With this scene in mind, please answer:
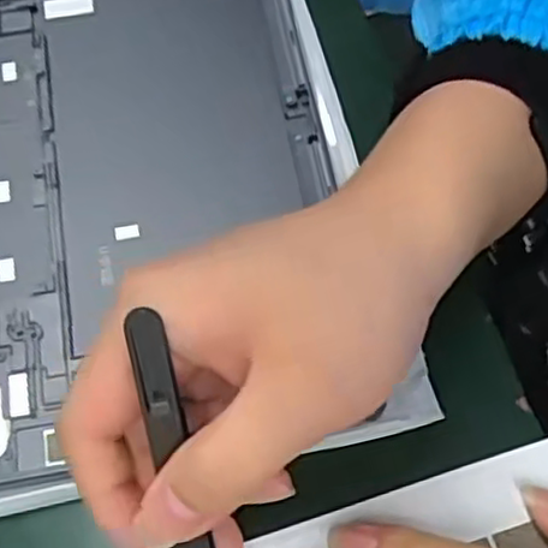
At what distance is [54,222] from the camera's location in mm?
314

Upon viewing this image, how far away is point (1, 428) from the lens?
10.80 inches

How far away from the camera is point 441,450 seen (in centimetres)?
26.8

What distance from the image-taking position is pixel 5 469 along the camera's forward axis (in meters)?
0.27

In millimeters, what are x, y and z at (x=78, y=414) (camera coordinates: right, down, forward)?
(-51, 37, 210)

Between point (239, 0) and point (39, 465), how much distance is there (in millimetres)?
219

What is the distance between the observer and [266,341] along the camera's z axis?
20.4 centimetres

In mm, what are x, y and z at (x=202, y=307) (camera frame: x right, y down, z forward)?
(-18, 9, 207)

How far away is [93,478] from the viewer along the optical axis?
213mm

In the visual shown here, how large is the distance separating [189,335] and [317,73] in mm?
165

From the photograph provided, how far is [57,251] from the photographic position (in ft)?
1.00

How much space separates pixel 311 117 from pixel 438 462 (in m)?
0.15

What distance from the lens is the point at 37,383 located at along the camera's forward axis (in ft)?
0.92

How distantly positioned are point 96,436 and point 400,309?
3.42 inches

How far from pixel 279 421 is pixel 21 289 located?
0.452ft

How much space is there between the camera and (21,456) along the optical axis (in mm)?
268

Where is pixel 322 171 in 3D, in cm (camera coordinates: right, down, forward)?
(1.9, -3.9, 32.0)
